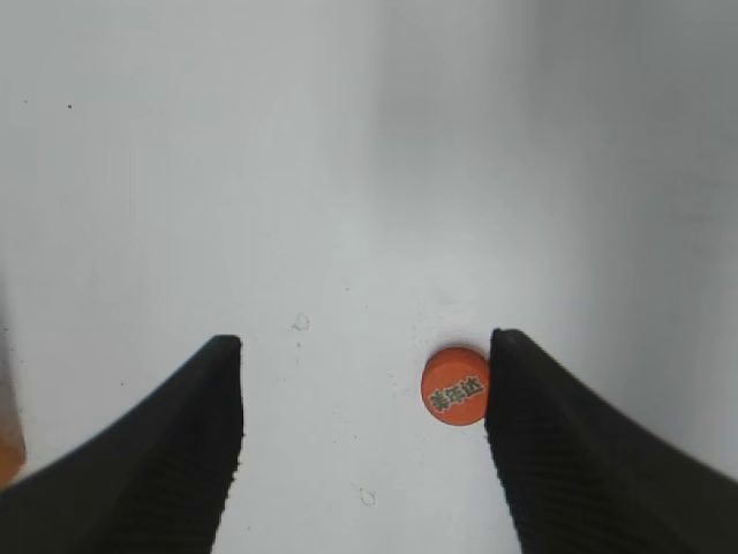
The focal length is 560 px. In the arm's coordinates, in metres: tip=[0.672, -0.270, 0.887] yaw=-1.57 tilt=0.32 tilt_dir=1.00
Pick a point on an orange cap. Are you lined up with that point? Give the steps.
Orange cap: at (454, 387)
Where the gripper would land: (437, 251)
Offset right in the image ≈ 0.010 m
Offset up in the image ≈ -0.053 m
Image right, in the arm's axes = (cos(yaw), sin(yaw)) = (cos(-1.57), sin(-1.57)) = (0.001, -1.000)
Image up, in the arm's axes = (-sin(yaw), cos(yaw)) = (1.000, 0.001)
Move = offset right · image right + offset up · image up = 0.010 · (0.001, -1.000) + (-0.053) · (1.000, 0.001) = (-0.053, -0.010) m
Goal = tip + move = (0.672, -0.270) + (-0.053, -0.010) = (0.619, -0.280) m
Length of the move = √((-0.053)² + (-0.010)²) = 0.054 m
Lined up (within 0.02 m)? 0.054 ≥ 0.02, so no
